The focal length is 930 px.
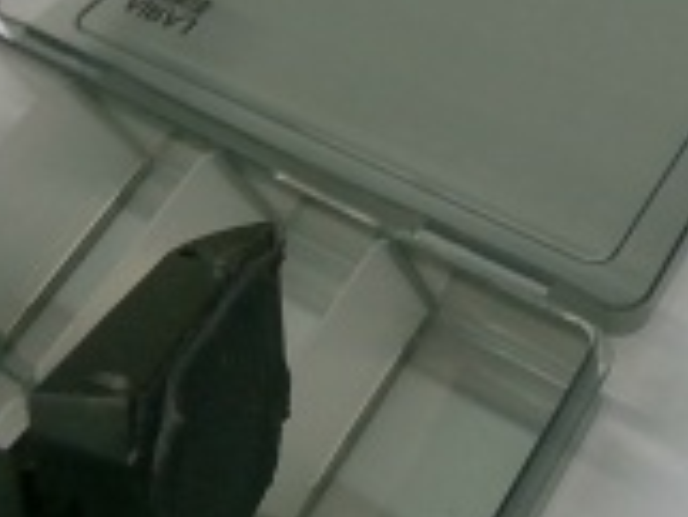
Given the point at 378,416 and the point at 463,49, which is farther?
the point at 463,49

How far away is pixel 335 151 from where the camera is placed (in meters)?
0.25

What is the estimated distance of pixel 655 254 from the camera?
21.2 centimetres

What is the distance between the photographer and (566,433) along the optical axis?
170 millimetres

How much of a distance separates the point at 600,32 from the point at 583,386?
4.63 inches

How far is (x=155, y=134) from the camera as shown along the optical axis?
0.26m

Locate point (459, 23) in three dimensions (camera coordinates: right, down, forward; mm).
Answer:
(33, -67, 261)

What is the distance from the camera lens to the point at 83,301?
0.855 ft

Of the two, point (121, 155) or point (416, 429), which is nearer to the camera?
point (416, 429)

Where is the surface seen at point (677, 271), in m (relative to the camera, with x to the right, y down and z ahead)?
(0.079, 0.003, 0.211)

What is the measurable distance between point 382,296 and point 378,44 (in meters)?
0.09

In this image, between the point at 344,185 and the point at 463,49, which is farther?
the point at 463,49

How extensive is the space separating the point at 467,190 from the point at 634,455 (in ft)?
0.26

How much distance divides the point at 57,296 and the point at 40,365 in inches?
0.77

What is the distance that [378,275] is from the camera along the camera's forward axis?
0.20 metres

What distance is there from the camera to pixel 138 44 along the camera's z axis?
0.888ft

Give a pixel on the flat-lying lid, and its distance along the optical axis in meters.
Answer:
[442,61], 0.256 meters

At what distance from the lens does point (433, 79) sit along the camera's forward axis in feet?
0.84
